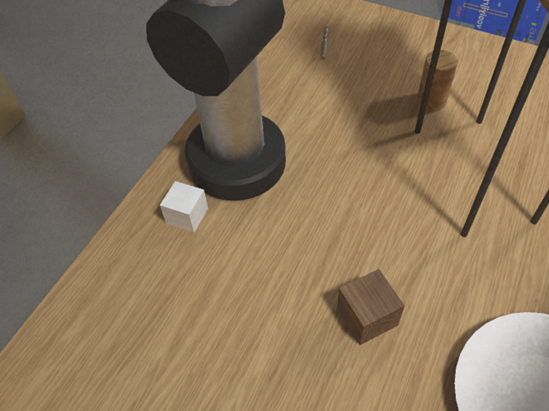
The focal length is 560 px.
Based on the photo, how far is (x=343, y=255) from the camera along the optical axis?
1.896 ft

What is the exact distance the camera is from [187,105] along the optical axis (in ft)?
6.03

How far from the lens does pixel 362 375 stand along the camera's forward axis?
0.50 metres

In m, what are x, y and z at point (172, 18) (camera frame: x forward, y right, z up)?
(0.454, -0.081, 0.150)

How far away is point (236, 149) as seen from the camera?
1.926ft

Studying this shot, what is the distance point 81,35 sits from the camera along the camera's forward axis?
2.07 meters

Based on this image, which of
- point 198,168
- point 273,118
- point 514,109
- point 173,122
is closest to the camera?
point 514,109

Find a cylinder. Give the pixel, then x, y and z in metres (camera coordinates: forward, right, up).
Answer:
(439, 80), at (0.652, 0.193, 0.146)

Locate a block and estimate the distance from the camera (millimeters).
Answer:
[369, 307], 497 millimeters

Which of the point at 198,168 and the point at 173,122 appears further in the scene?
the point at 173,122

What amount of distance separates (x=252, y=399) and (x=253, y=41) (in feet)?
1.02

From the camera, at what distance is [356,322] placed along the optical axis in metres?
0.50

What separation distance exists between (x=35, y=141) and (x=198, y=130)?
4.290 ft

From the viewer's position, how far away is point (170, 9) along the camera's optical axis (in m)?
0.45

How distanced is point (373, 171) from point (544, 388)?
281 mm

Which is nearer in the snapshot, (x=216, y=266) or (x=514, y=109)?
(x=514, y=109)

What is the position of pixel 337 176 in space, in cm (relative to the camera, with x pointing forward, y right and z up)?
(63.9, 7.2, 3.3)

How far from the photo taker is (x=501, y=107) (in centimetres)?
69.3

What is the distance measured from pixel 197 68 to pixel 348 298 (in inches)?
9.50
